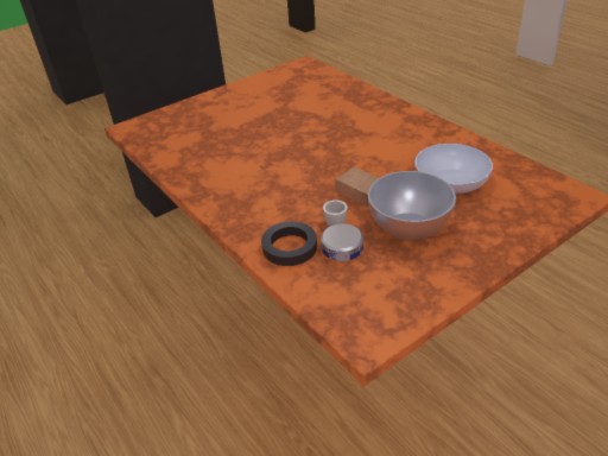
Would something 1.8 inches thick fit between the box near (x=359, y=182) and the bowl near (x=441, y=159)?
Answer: Yes
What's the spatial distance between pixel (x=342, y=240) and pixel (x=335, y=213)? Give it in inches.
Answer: 4.4 inches
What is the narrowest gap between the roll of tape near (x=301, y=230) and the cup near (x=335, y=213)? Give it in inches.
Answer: 1.5 inches
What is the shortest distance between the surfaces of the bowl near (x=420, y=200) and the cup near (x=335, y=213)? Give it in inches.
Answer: 1.8 inches
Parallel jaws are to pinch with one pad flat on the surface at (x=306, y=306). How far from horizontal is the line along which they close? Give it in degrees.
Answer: 90 degrees
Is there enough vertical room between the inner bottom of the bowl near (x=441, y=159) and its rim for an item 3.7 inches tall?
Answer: No
